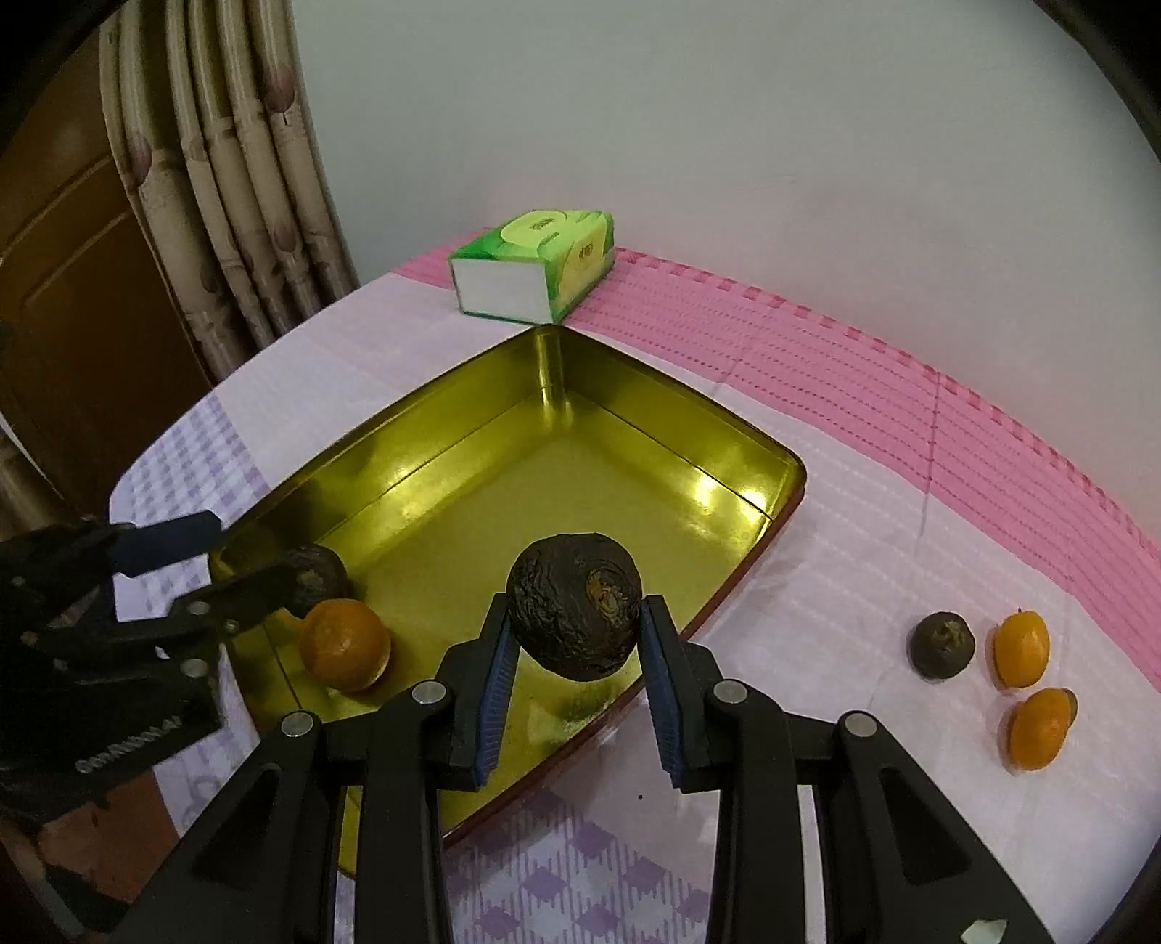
Please check if the dark fruit at column 574, row 588's width goes beyond 1.4 centimeters.
Yes.

Estimate the camera's range to the gold metal tray.
Close to 26.1 centimeters.

Of the two, the green tissue box and the dark fruit at column 574, row 588, which one is farther back?
the green tissue box

